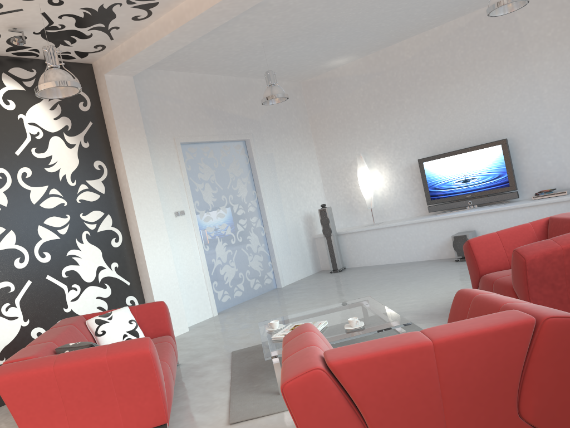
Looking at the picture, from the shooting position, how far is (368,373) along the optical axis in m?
1.79

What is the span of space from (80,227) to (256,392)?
3.11m

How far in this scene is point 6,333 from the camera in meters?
4.88

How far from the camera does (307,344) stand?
2.16m

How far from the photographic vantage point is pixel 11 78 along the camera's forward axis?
5286mm

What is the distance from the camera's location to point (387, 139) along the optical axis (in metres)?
8.44

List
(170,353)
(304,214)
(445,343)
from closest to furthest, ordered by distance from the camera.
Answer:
(445,343) → (170,353) → (304,214)

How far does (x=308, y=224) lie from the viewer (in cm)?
888

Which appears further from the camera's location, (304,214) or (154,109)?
(304,214)

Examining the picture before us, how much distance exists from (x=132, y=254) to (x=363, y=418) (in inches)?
187

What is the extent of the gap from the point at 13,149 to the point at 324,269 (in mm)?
5437

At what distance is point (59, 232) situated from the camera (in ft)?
17.8

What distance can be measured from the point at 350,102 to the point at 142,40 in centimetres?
434

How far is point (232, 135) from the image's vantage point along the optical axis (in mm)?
7703

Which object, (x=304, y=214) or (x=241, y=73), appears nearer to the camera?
(x=241, y=73)

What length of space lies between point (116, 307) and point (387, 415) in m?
4.64

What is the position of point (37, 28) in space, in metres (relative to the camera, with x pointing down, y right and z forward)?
(-1.80, -2.41, 4.80)

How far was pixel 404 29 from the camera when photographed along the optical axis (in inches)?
292

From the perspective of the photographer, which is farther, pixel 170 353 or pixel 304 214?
pixel 304 214

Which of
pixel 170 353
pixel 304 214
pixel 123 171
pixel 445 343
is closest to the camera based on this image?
pixel 445 343

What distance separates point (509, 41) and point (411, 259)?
349 cm

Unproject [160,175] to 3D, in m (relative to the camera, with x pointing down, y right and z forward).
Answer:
(-0.52, -1.66, 6.58)

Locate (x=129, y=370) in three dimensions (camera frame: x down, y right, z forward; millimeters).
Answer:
(964, -961, 3048)
